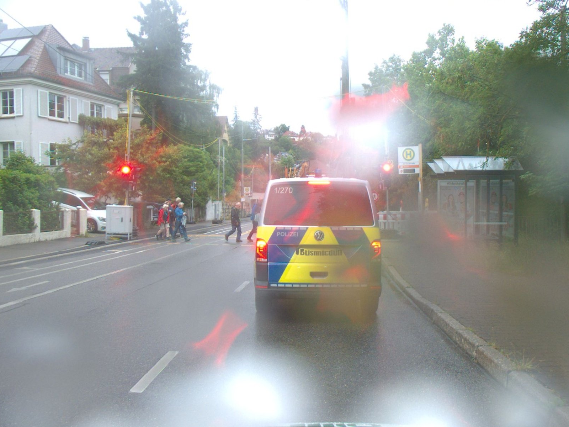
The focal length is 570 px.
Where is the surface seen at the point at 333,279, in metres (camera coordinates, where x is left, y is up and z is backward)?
(-0.67, -0.87, -7.86)

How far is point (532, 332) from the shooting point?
6.42m

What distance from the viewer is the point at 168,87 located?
4575 centimetres

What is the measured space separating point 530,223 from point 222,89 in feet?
157

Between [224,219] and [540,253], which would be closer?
[540,253]

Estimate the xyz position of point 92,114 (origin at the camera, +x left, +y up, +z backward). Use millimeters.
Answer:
(14307, 7051, -43491)

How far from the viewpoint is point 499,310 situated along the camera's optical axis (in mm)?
7906

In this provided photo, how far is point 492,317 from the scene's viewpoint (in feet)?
24.0

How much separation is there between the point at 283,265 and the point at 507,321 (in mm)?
2978

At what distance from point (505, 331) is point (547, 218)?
18.3m

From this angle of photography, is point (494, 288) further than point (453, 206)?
No

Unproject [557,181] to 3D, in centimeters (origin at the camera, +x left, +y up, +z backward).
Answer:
(-896, 100, -1855)

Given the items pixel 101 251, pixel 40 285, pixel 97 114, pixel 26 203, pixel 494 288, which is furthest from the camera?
pixel 97 114

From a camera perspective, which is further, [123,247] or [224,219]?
[224,219]

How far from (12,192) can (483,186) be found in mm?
16112

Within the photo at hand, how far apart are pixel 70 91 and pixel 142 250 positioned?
22.5m

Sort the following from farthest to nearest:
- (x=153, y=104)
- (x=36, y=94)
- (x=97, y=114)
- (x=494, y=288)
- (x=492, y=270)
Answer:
(x=153, y=104) → (x=97, y=114) → (x=36, y=94) → (x=492, y=270) → (x=494, y=288)

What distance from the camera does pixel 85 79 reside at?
4012 cm

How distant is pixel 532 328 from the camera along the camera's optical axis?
6685mm

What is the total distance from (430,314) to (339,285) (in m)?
1.55

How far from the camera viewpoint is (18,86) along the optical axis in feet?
115

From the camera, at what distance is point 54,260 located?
16309mm

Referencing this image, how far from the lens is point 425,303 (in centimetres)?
886
